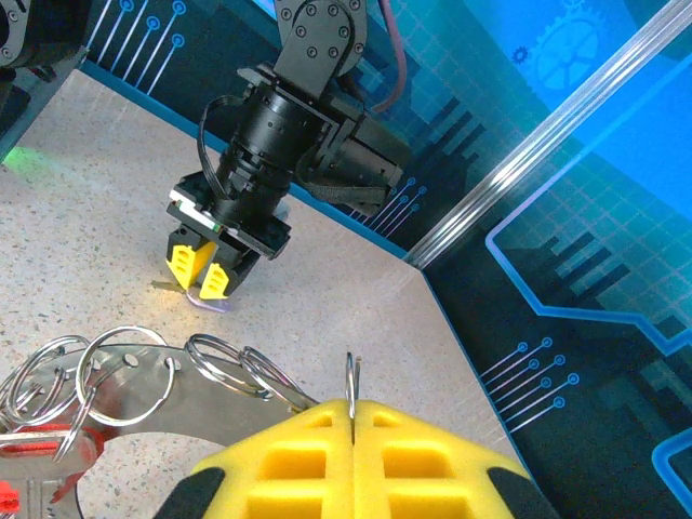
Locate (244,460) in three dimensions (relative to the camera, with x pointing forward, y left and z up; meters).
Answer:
(0.066, 0.016, -0.031)

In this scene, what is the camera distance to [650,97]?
0.74 m

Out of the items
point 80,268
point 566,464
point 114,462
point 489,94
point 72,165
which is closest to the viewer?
point 114,462

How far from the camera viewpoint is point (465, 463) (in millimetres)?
64

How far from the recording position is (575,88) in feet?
2.69

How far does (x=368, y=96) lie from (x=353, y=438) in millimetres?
742

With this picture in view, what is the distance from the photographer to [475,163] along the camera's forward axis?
34.67 inches

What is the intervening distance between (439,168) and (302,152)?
604 mm

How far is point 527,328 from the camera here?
2.464 feet

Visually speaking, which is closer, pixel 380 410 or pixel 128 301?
pixel 380 410

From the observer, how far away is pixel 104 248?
365 mm

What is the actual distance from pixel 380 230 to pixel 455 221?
170 millimetres

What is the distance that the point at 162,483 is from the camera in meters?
0.27

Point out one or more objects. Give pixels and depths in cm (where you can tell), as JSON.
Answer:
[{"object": "red key", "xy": [9, 498]}, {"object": "purple key", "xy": [211, 306], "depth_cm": 40.6}, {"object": "thin wire ring", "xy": [350, 378]}, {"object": "flat grey keyring", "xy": [141, 406]}]

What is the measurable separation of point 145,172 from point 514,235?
67.5 cm

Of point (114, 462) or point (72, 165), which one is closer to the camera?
point (114, 462)

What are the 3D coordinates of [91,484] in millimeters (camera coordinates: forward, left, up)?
(238, 146, -126)

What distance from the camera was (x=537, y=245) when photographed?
2.621 feet
